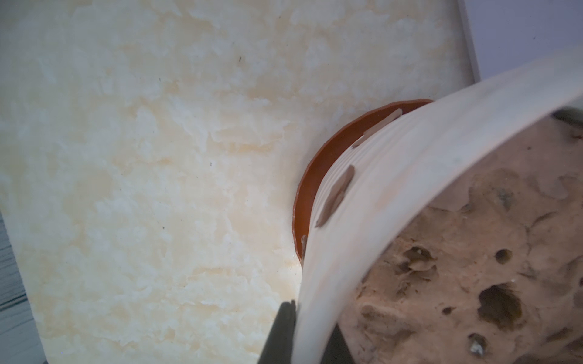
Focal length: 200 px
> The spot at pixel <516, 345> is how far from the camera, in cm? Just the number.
10.3
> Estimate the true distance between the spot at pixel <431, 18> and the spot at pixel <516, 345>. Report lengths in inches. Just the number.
8.8
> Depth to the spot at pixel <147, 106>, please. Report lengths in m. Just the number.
0.208
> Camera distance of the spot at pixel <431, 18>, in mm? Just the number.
176
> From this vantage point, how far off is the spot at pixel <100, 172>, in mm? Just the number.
226
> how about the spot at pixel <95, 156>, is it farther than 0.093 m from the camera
Yes.
